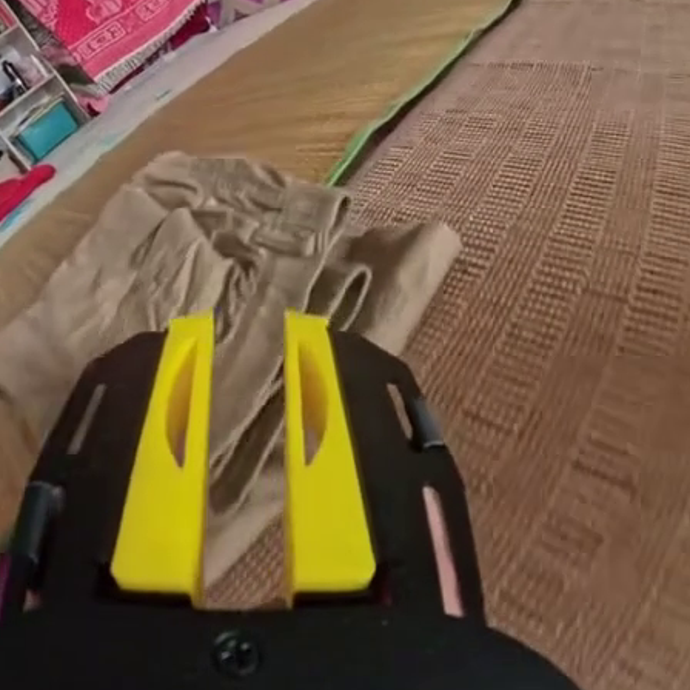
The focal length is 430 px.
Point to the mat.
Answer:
[663,261]

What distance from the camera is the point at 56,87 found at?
2963 millimetres

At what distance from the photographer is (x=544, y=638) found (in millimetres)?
257

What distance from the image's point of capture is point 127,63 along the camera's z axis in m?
2.867

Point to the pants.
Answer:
(231, 214)

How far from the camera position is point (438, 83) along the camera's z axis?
79.8 centimetres

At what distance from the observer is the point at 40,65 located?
9.082 feet

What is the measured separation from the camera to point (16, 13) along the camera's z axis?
237.6cm

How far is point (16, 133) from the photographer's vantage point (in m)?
2.882

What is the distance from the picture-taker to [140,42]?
9.252ft
